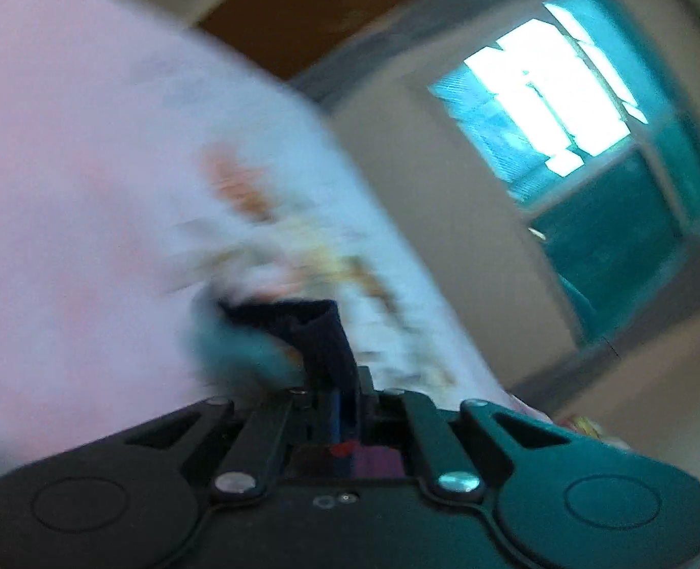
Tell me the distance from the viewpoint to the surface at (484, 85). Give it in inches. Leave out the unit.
64.5

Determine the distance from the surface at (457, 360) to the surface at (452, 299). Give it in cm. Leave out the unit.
112.1

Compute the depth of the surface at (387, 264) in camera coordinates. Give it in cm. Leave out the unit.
65.1

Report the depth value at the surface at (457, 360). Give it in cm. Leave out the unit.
70.0

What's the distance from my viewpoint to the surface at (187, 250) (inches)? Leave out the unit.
8.1

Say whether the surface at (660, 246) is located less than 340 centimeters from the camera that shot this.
yes

